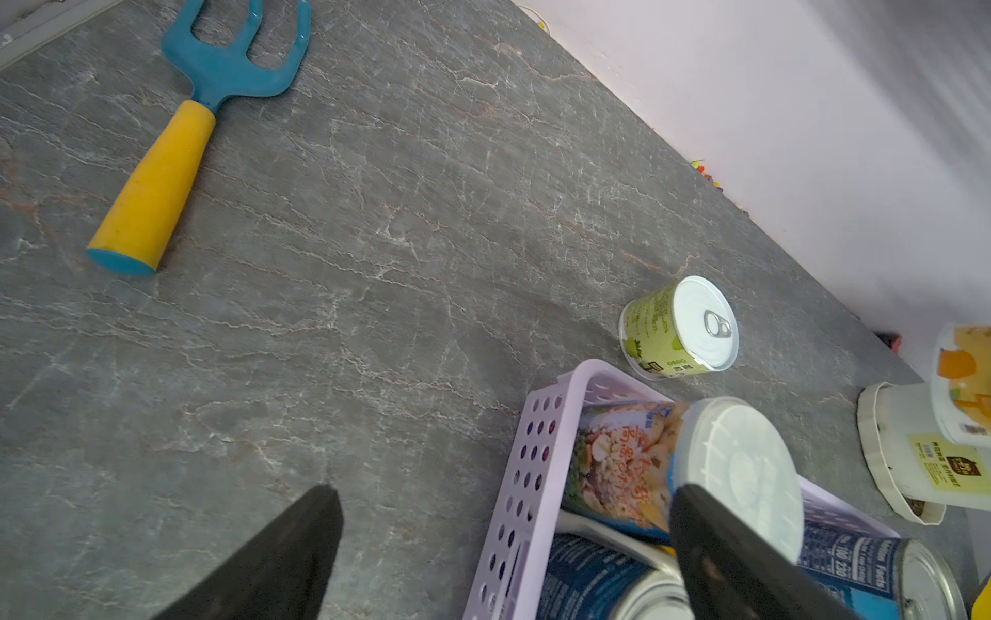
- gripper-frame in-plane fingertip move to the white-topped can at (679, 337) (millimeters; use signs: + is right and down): [138, 54]
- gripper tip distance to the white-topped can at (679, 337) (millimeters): 224
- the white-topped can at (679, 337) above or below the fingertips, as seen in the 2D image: above
